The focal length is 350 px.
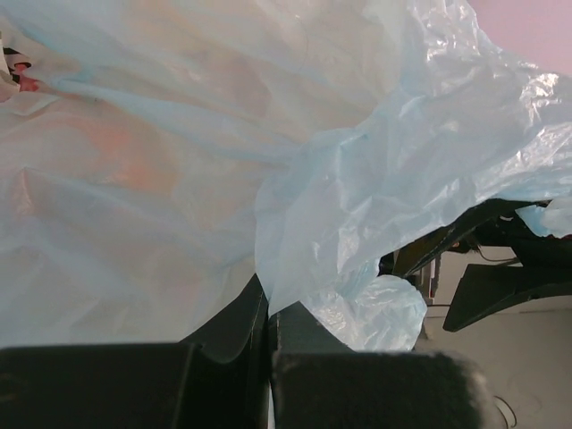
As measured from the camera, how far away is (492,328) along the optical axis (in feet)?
9.77

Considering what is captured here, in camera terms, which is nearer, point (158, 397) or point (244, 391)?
point (158, 397)

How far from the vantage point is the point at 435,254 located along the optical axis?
27.8 cm

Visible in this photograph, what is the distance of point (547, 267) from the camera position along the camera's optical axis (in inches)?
12.06

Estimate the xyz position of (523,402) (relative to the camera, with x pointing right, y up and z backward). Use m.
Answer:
(1.615, -1.292, -2.403)

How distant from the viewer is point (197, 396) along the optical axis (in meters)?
0.04

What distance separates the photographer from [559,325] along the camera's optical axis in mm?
2865

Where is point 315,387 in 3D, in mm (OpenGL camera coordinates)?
(2, -15, -32)

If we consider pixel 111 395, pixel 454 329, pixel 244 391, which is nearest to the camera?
pixel 111 395

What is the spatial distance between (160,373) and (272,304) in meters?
0.07

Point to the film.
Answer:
(178, 161)

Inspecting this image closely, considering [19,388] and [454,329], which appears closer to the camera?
[19,388]

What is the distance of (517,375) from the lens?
2566 mm

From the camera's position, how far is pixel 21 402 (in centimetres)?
3.0

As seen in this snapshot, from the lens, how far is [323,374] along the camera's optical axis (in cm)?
3.2

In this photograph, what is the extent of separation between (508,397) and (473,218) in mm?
2899

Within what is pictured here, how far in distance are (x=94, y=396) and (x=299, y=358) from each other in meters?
0.02
